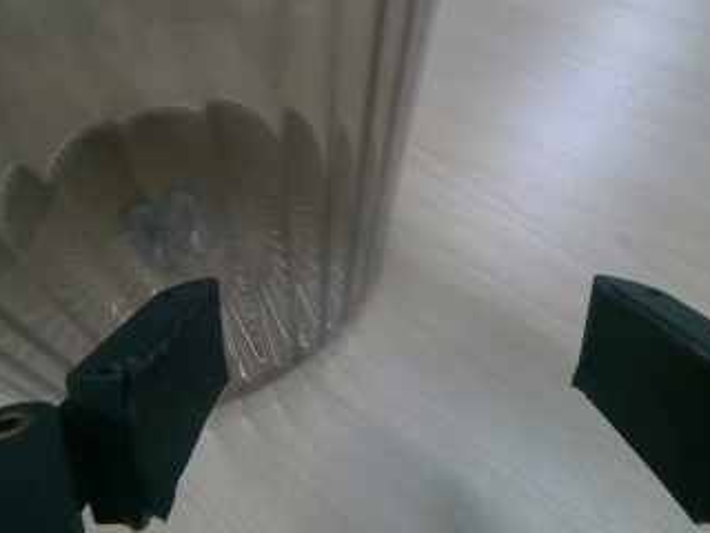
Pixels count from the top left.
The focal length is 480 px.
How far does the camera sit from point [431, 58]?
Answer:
28.2 cm
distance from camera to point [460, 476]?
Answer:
14.6 cm
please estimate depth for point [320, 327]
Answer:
17.3 cm
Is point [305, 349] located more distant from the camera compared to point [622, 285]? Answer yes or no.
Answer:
yes
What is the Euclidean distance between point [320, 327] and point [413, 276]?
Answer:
4.3 cm
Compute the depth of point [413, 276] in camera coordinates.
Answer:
19.0 cm
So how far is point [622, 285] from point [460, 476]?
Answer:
8.4 cm
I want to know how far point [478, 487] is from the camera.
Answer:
14.4 cm
